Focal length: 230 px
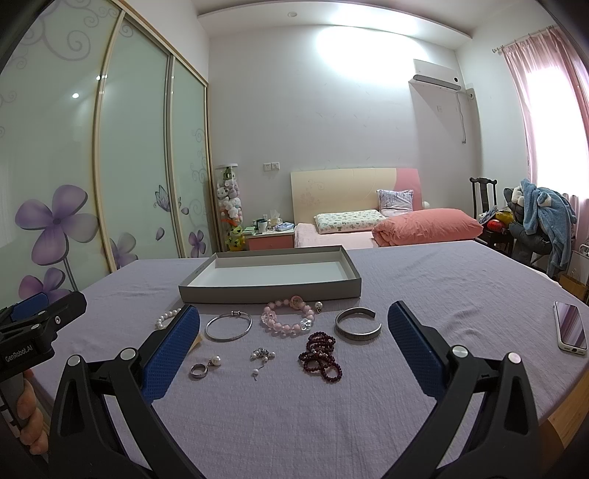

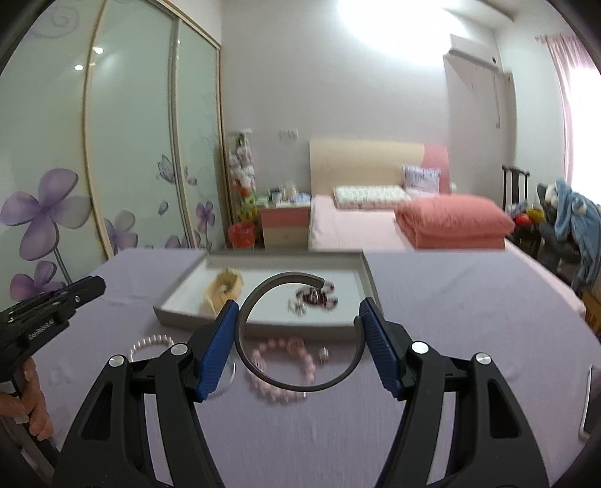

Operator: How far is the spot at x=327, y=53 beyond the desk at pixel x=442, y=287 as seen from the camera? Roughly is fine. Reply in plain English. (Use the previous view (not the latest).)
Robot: Something like 65 inches.
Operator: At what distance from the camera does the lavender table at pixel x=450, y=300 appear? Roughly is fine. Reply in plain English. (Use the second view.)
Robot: I'd estimate 13 inches.
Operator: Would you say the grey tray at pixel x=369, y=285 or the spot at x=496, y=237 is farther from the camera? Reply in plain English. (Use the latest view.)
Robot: The spot at x=496, y=237 is deeper.
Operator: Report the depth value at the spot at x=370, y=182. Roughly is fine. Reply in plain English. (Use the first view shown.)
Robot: Its depth is about 91 inches.
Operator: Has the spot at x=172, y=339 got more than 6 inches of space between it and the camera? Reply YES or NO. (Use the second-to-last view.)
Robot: NO
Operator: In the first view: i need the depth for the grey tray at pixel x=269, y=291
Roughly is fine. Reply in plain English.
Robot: About 14 inches from the camera.
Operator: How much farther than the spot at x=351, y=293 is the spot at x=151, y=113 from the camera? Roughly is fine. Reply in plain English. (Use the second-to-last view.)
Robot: Just about 33 inches.
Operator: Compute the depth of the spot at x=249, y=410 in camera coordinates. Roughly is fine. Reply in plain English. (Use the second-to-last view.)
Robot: That's 7 inches.
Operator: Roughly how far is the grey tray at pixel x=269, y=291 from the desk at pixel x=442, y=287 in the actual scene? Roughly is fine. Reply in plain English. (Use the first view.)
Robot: Around 12 inches.
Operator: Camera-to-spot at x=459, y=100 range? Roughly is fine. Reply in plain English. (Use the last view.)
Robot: It's 68 inches away.
